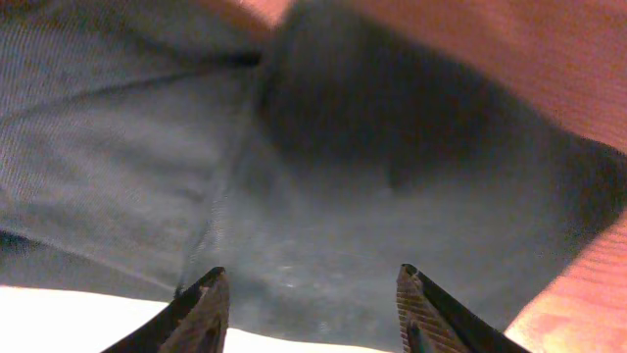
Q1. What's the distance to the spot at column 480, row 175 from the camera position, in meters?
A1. 0.18 m

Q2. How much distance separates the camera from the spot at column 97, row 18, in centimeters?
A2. 12 cm

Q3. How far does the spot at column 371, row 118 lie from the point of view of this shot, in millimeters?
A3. 163 mm

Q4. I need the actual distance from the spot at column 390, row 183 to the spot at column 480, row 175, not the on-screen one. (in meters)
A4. 0.05 m

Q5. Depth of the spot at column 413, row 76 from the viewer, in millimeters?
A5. 161 mm

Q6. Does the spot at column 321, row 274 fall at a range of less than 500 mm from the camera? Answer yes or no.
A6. Yes

